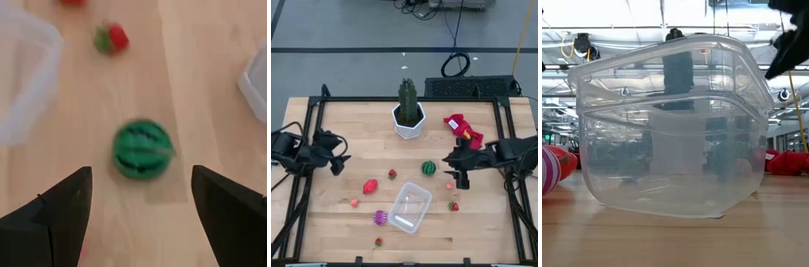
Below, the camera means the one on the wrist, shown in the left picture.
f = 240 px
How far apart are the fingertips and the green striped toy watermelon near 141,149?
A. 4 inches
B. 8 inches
A
